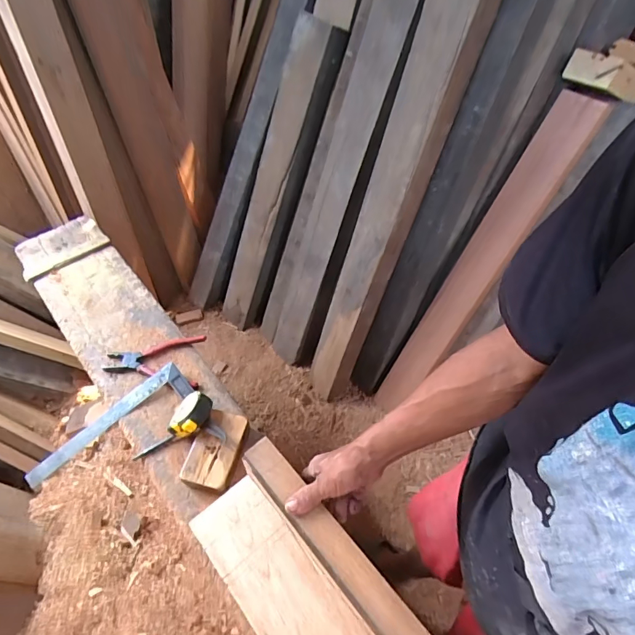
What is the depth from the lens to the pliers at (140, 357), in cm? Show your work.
Opposite edges: (109, 359), (206, 337)
Physical span across the line of sight: about 19.4 cm
Span in pixels = sqrt((206 - 109)^2 + (359 - 337)^2) = 99 px
Focal length: about 430 px
Distance from the camera = focal length * physical span / span in pixels = 430 * 19.4 / 99 = 84.3 cm
